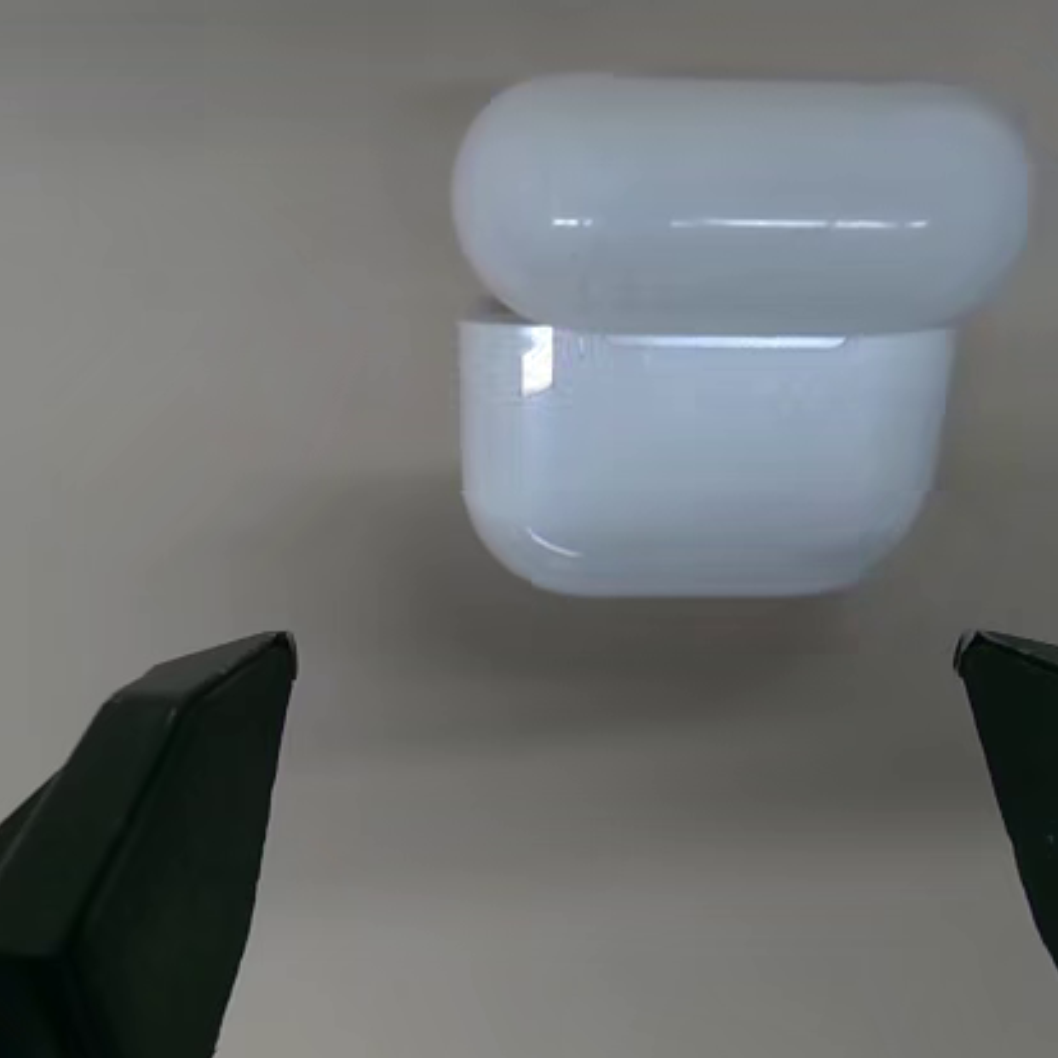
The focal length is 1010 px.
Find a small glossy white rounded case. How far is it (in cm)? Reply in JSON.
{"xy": [732, 269], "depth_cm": 8.1}
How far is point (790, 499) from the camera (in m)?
0.094
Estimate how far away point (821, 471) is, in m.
0.093
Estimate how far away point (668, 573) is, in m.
0.098
